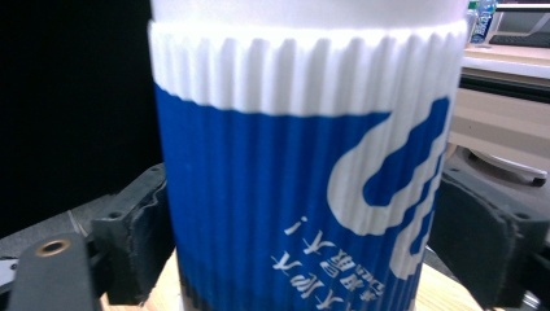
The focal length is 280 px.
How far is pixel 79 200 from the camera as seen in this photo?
1186mm

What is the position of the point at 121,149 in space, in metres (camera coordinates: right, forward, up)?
(-0.665, 1.218, 0.024)

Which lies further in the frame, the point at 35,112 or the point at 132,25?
the point at 132,25

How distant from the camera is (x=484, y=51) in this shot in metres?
1.158

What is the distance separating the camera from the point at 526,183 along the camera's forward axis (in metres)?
1.578

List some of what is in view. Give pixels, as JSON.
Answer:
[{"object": "blue cup", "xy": [260, 195]}]

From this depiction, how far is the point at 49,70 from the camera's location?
92.1 centimetres

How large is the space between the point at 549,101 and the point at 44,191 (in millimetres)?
1699

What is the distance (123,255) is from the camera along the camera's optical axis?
2.52 inches

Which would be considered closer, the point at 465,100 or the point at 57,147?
the point at 57,147

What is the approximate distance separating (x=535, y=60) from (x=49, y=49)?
1672 millimetres

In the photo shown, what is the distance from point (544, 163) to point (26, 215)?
2028 millimetres

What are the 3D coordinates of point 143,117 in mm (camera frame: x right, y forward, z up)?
(-569, 1220, 165)

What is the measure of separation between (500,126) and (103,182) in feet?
5.644

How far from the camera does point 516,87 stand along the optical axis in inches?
32.56

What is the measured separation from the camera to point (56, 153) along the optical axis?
3.424 feet

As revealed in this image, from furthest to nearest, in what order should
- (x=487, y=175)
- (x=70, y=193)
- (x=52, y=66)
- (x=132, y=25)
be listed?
(x=487, y=175) → (x=70, y=193) → (x=132, y=25) → (x=52, y=66)

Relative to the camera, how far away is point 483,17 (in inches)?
44.78
